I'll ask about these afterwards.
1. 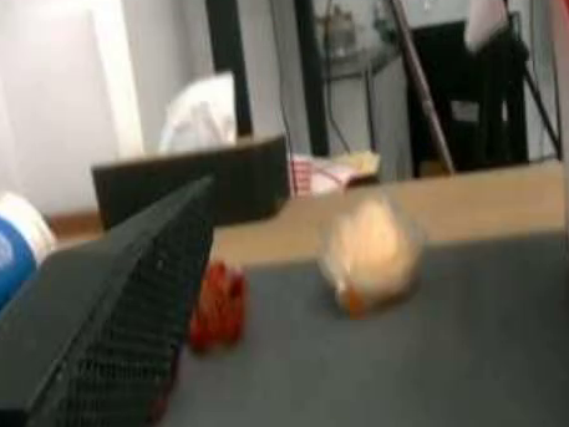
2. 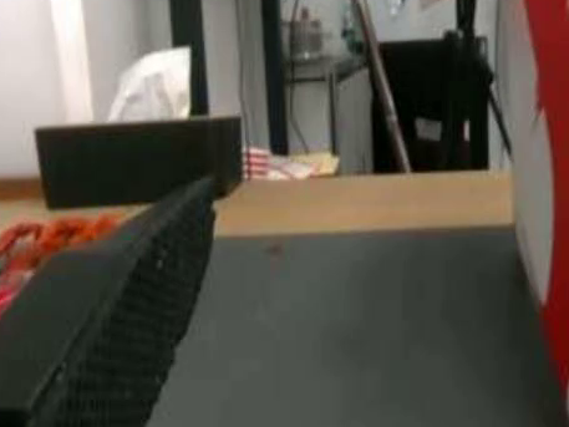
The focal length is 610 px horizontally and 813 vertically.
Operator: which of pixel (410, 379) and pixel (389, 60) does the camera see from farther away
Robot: pixel (389, 60)
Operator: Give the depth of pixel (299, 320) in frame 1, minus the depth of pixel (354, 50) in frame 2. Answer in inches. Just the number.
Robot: -85.8
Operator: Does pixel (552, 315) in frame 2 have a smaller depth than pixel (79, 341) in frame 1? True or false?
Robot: False.
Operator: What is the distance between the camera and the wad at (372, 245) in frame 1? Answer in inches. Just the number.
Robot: 19.6
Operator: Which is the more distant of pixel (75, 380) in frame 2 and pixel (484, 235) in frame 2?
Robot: pixel (484, 235) in frame 2
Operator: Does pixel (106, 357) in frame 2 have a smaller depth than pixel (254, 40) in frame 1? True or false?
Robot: True.
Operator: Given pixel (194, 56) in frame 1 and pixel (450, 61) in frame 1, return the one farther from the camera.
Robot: pixel (450, 61) in frame 1
